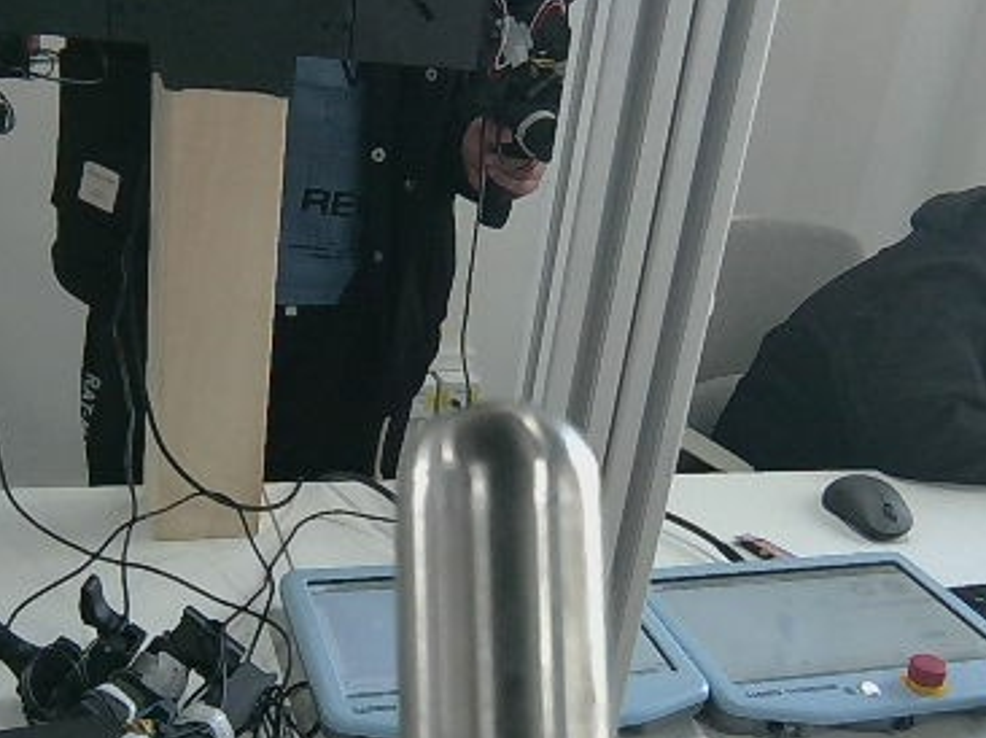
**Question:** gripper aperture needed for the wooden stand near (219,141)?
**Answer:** About 10 cm.

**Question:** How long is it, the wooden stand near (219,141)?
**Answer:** About 39 cm.

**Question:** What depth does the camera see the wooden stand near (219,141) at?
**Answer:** About 99 cm.

